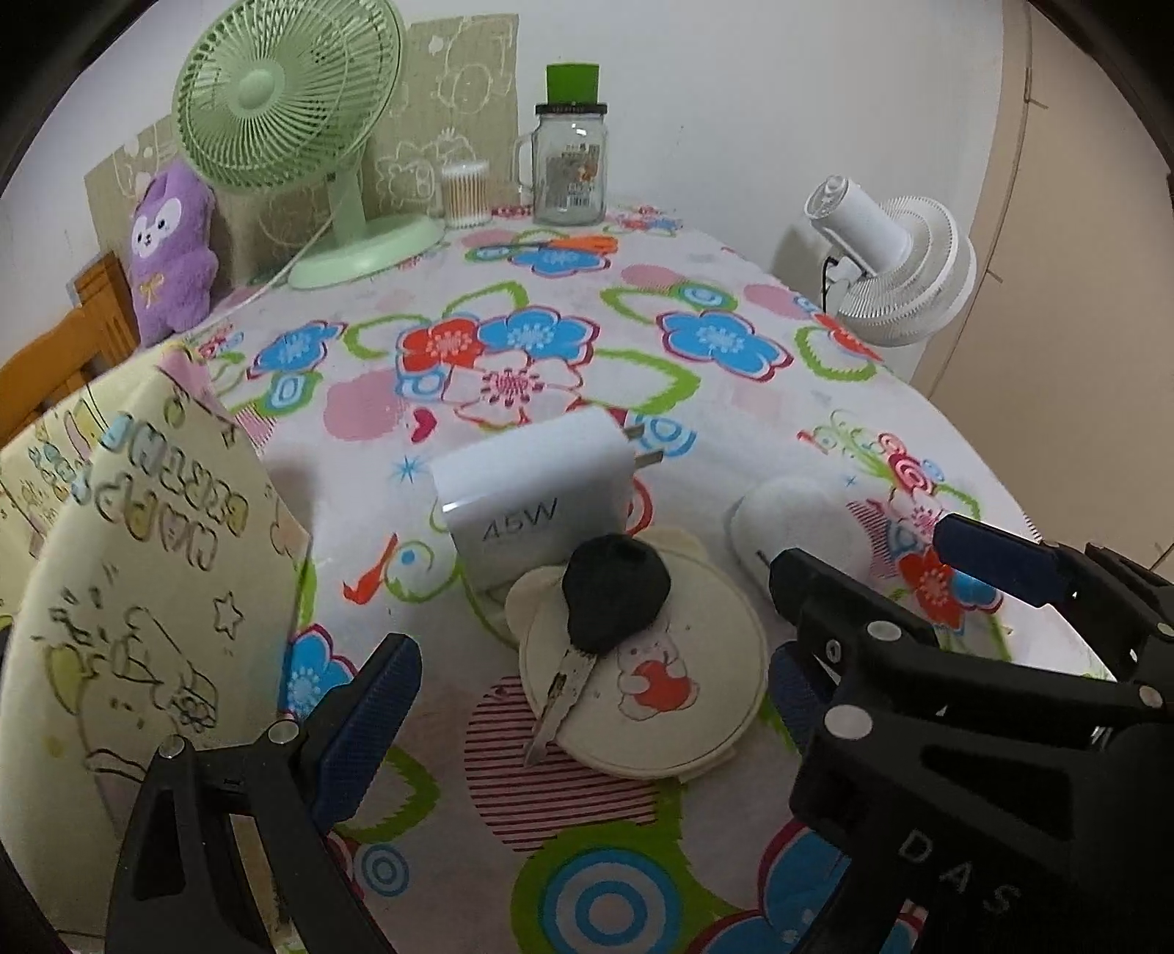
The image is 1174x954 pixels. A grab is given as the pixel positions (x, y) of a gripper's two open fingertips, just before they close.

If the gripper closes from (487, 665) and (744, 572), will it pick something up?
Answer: No

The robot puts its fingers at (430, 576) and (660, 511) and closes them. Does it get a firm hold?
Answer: Yes

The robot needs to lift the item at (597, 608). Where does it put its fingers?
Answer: [[426, 591], [667, 508]]

